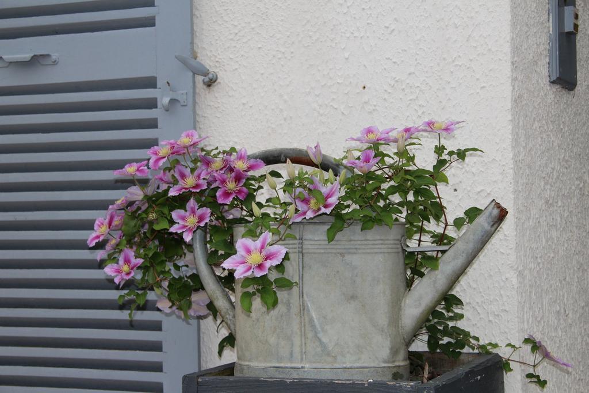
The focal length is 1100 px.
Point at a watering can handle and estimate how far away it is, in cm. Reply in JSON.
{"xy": [201, 235], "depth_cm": 181.1}
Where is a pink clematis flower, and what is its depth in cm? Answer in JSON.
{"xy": [255, 256], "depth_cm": 163.0}
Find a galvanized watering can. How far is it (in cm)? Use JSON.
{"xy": [339, 297], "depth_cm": 165.3}
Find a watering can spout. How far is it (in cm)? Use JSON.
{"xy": [448, 270], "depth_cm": 166.9}
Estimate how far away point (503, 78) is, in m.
1.928
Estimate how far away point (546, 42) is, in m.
2.053
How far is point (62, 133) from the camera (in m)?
2.255
